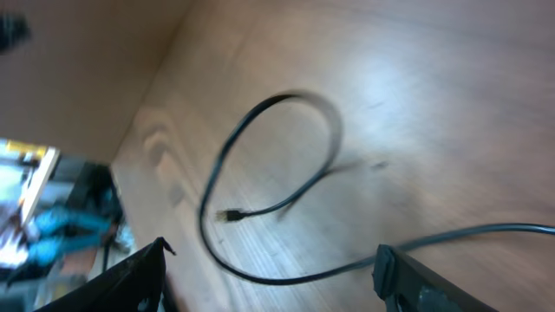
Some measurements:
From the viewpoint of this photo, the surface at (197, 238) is 0.437 metres away.
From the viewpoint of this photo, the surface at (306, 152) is 0.338 metres away.
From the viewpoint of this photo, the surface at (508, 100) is 0.222 metres away.
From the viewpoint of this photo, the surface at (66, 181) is 2.035 metres away.
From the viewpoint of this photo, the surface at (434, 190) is 0.243 metres away.
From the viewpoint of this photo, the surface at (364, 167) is 0.287 metres away.
